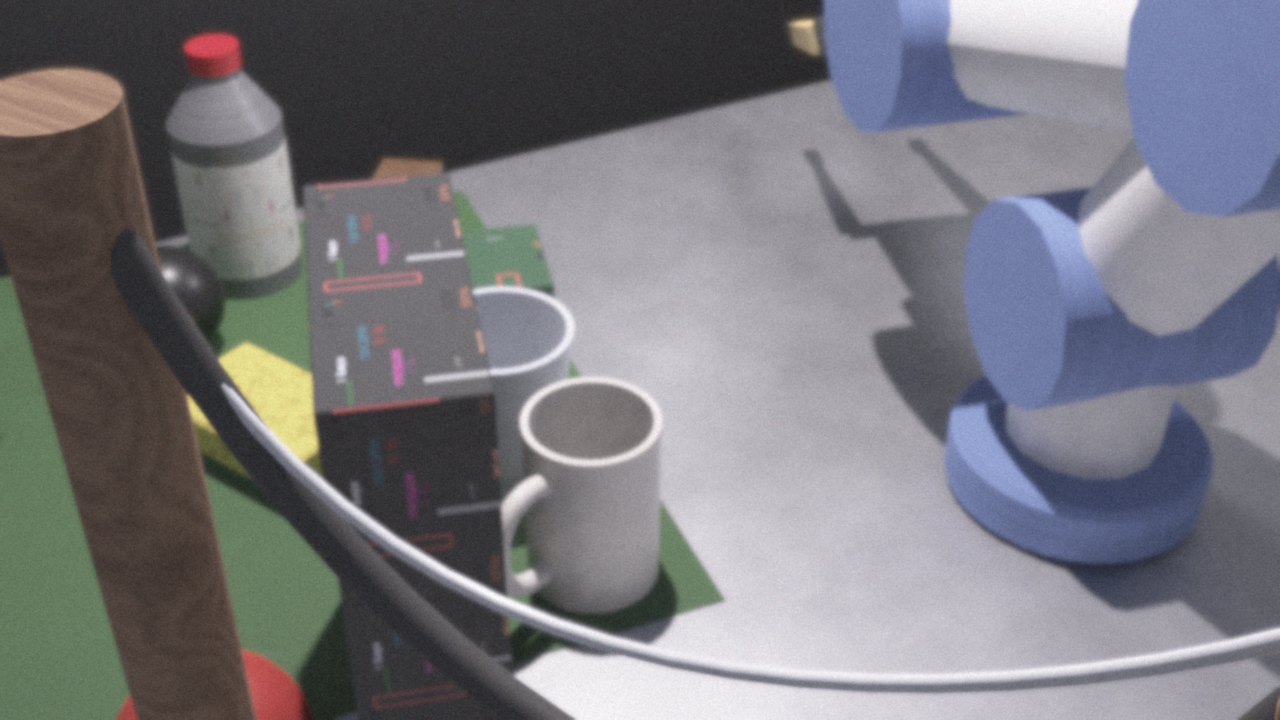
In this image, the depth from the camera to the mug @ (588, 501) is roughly 67.5 cm.
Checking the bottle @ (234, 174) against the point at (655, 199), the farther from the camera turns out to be the point at (655, 199).
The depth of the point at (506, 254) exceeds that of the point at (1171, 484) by 17.9 cm.
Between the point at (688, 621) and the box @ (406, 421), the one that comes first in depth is the box @ (406, 421).
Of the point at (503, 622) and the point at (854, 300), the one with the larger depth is the point at (854, 300).
